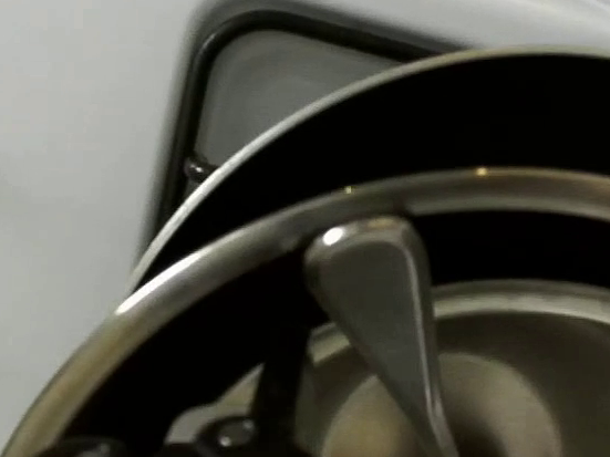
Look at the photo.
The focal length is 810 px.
How much distance separates the camera from the surface at 487,289 (m)?
0.17

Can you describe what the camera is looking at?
The view is a close-up of round, metal-rimmed cookware with dark interiors, stacked or overlapping on a pale surface that looks like a stovetop. A smooth metal piece with a rounded end, like a handle, crosses the front. Behind the cookware is part of a black frame that looks like a burner grate.

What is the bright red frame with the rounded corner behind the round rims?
That frame is black, not red, and it looks like a burner grate.

Between the point @ 383,309 and the stove @ 23,90, what's closest to the camera?
point @ 383,309

closer one? the surface at 570,301 / the surface at 289,83
surface at 570,301

How far away does the surface at 468,444 sit from the point where this was shot (m)?
0.25

